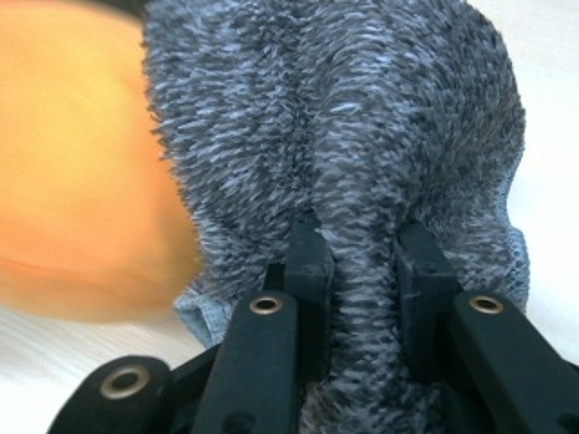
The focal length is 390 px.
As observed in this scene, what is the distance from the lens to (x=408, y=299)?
75 millimetres

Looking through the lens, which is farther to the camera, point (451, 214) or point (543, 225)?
point (543, 225)

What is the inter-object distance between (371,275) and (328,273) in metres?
0.01

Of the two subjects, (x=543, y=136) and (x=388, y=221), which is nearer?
(x=388, y=221)

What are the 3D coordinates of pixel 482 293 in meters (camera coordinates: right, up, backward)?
(0.036, -0.015, -0.071)

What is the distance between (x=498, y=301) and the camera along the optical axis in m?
0.07

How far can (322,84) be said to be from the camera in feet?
0.29

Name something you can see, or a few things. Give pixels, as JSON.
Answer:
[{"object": "orange toy", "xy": [37, 170]}]

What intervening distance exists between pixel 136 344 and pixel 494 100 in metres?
0.17

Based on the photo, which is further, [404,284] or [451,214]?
[451,214]

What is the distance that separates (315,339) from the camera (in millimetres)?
75

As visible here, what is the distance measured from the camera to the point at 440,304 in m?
0.07

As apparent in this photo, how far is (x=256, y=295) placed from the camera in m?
0.07

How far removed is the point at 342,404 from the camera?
7.7 centimetres

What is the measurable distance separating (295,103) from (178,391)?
0.07 metres

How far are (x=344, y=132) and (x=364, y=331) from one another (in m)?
0.04

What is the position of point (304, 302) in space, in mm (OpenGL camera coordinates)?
(3, -16, -73)

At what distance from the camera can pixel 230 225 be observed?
0.314ft
